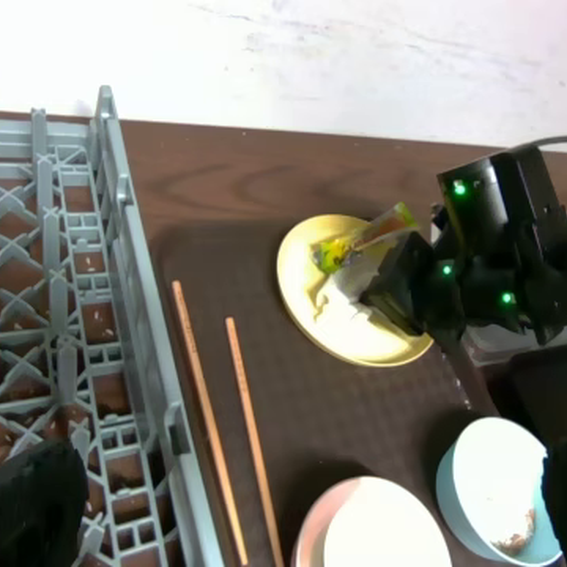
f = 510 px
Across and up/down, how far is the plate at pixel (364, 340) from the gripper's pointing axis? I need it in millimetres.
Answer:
Right: 56 mm; down: 203 mm.
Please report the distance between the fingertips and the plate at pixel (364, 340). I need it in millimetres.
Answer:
420 mm.
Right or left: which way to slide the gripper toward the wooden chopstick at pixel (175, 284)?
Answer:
Left.
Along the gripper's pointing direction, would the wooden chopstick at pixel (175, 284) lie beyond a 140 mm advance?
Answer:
Yes.
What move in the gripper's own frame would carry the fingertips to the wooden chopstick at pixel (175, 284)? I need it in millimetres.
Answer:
Left: 119 mm; down: 132 mm; forward: 345 mm.
